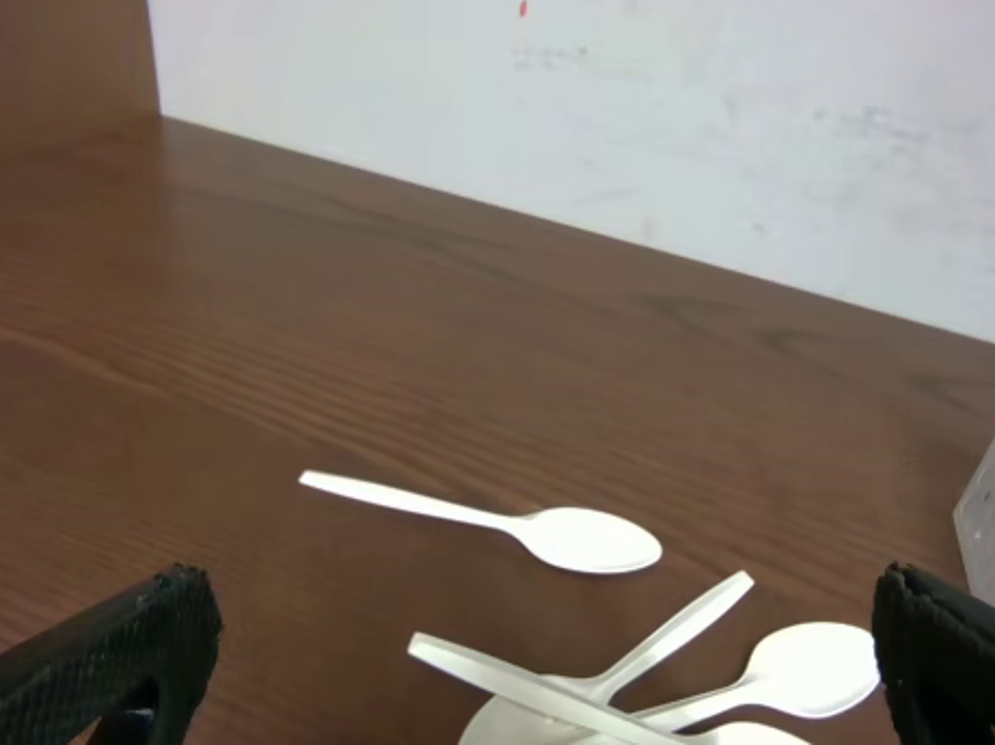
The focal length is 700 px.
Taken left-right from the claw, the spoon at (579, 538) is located 2 cm to the right.
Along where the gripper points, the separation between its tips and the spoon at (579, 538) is 18 cm.
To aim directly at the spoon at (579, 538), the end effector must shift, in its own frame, down.
